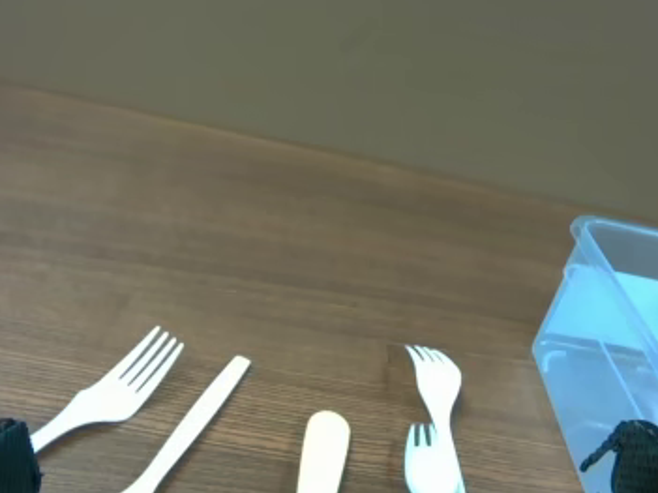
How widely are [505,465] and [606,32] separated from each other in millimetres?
411

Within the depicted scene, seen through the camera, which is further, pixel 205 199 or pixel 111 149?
pixel 111 149

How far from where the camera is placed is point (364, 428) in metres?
0.327

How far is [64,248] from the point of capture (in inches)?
15.41

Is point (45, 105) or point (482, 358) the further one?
point (45, 105)

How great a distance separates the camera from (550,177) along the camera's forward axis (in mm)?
631

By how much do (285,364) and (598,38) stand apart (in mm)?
422

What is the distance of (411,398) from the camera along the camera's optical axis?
354 millimetres

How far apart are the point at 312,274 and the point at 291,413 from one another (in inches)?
5.07

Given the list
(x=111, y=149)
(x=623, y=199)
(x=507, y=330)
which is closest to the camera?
(x=507, y=330)

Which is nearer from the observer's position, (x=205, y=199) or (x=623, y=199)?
(x=205, y=199)

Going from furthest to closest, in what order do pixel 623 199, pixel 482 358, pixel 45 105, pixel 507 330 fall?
pixel 623 199 > pixel 45 105 > pixel 507 330 > pixel 482 358

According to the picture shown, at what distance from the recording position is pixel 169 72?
0.568 metres

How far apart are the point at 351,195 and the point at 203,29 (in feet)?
0.662

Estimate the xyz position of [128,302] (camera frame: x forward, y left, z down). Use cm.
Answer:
(36.4, 12.0, 3.3)

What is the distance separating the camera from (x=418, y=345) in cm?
39.4

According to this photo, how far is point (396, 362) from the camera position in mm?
376

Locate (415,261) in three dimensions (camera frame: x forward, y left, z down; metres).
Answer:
(0.481, -0.068, 0.012)

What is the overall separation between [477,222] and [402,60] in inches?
6.49

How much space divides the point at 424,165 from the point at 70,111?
1.131ft

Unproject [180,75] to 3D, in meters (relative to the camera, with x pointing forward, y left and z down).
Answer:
(0.570, 0.140, -0.161)

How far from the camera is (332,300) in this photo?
0.413 meters

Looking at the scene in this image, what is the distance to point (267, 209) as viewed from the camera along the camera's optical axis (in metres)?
0.493
